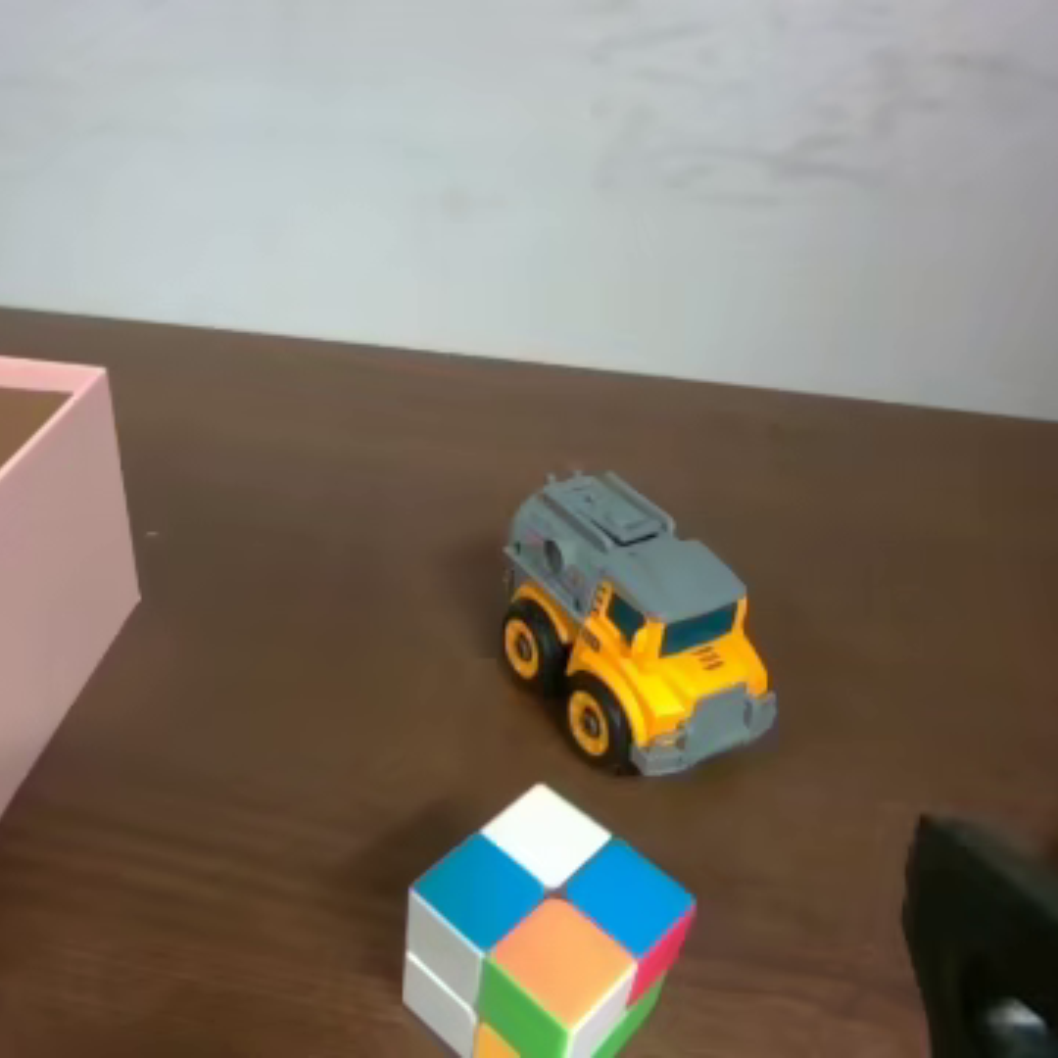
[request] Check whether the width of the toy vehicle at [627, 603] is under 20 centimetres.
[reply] Yep
